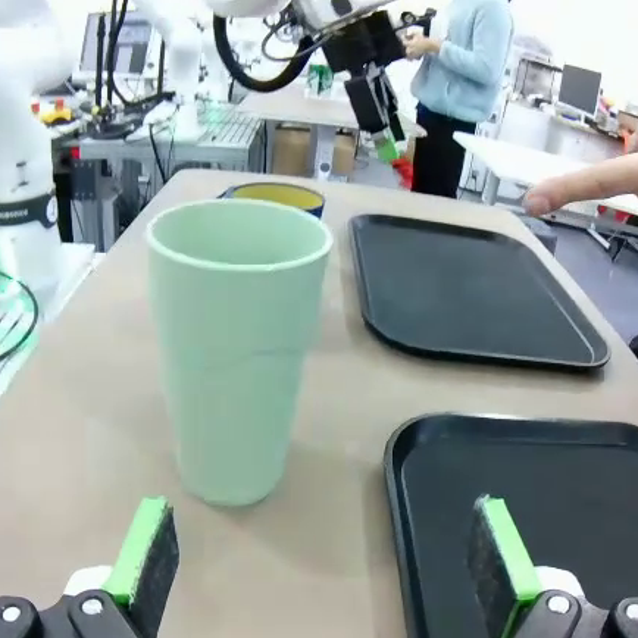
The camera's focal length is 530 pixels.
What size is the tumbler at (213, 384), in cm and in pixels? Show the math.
Real size: about 17.1 cm
Endpoints: (194, 494), (245, 200)
Apparent size = sqrt((245 - 194)^2 + (494 - 200)^2) = 298 px
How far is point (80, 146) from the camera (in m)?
1.593
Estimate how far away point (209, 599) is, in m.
0.251
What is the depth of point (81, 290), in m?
0.490
